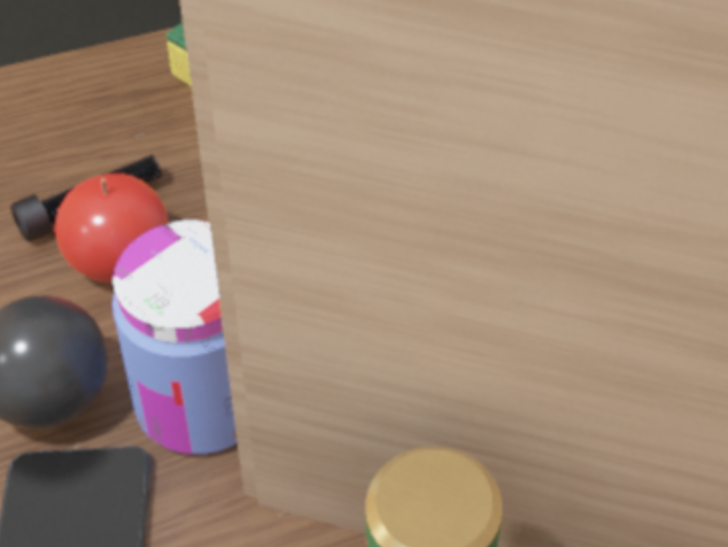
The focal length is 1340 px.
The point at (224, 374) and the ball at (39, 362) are 9.1 cm apart.
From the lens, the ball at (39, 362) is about 66.2 cm away.
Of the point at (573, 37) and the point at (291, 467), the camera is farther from the point at (291, 467).
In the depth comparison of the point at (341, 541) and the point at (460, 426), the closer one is the point at (460, 426).
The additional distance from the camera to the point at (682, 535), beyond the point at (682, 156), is 16.4 cm.
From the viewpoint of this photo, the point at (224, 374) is 64.8 cm away.
